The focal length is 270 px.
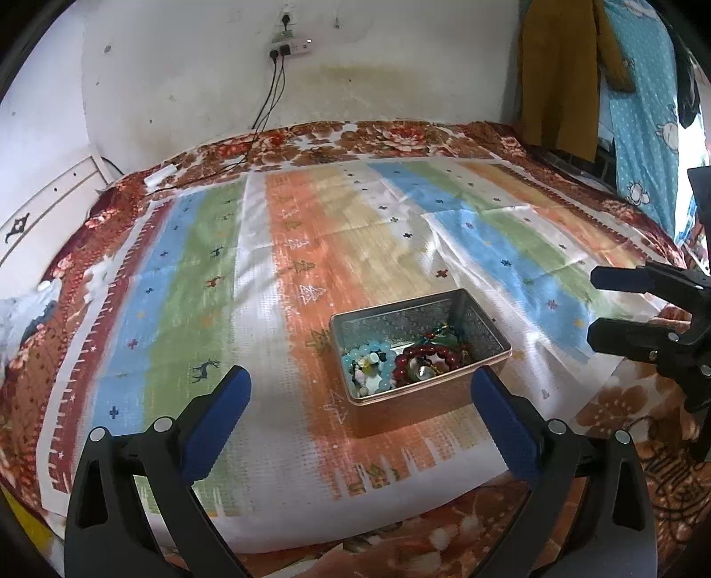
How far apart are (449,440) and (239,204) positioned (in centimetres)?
62.8

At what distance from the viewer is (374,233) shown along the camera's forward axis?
18.60 inches

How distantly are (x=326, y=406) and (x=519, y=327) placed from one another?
9.40 inches

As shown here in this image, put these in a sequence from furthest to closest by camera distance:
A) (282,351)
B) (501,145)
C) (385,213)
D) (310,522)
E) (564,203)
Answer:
(501,145) > (564,203) > (385,213) > (282,351) > (310,522)

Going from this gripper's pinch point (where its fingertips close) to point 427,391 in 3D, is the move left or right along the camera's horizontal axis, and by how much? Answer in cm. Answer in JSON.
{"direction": "right", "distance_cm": 5.0}

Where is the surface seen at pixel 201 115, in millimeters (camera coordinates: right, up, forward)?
(-647, 725, 801)

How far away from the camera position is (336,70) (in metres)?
0.839

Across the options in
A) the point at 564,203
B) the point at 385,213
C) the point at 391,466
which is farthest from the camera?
the point at 564,203

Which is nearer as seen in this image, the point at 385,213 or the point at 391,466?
the point at 391,466

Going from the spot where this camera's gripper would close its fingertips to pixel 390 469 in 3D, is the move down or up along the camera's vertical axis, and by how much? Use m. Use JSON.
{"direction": "down", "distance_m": 0.110}

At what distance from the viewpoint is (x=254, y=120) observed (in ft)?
2.928

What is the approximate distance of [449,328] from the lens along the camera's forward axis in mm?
287

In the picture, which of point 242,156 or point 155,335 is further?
point 242,156

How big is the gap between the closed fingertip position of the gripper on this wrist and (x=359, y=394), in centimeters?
13.3

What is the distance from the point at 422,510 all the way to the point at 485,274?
0.337 meters

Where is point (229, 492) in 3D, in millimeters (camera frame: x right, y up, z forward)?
(-110, -167, 165)

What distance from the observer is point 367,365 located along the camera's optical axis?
0.878 feet

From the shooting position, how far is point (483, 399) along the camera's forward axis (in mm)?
95

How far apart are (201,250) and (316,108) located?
859mm

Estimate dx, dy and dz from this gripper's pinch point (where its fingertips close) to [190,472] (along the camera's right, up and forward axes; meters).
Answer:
(-0.048, -0.017, -0.076)

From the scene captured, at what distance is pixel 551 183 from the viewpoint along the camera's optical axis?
806 millimetres

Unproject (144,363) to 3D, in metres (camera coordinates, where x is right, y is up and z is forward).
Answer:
(-0.271, -0.087, 0.255)

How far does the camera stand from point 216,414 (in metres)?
0.077

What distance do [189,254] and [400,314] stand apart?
15.98 inches

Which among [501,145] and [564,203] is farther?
[501,145]

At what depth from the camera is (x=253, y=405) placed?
232 millimetres

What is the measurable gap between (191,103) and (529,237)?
49.46 inches
